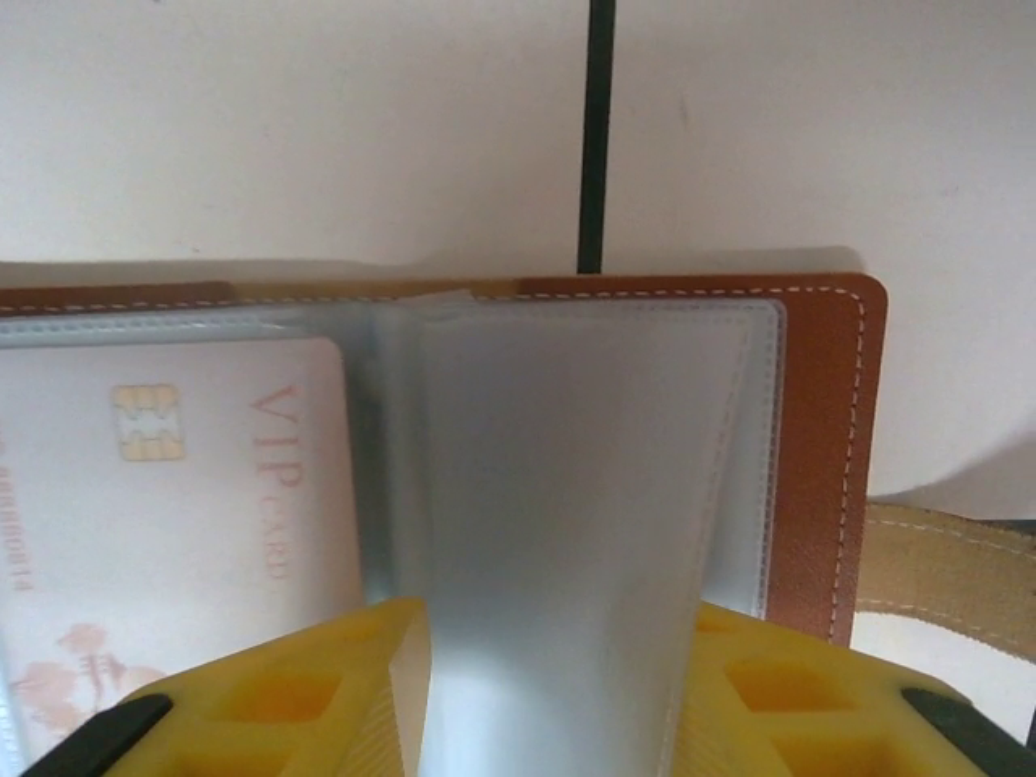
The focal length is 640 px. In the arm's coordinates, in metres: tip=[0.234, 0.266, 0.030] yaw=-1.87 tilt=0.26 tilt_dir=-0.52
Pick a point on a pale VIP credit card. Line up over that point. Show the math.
Pale VIP credit card: pixel (178, 486)
Spot straight below the gripper: (531, 631)
Error right in the image ≈ -0.052 m
Error up in the image ≈ 0.022 m
Image right, in the arm's axes = (cos(yaw), sin(yaw)) = (cos(-1.87), sin(-1.87)) = (-0.295, -0.956)
Image up, in the arm's axes = (-sin(yaw), cos(yaw)) = (0.956, -0.295)
Move = error right × image right + error up × image up = -0.052 × (-0.295, -0.956) + 0.022 × (0.956, -0.295) = (0.036, 0.043) m
Target = tip + move = (0.234, 0.266) + (0.036, 0.043) = (0.270, 0.309) m
Distance to move = √(0.036² + 0.043²) = 0.056 m
Already lined up (within 0.02 m)? 0.056 ≥ 0.02, so no
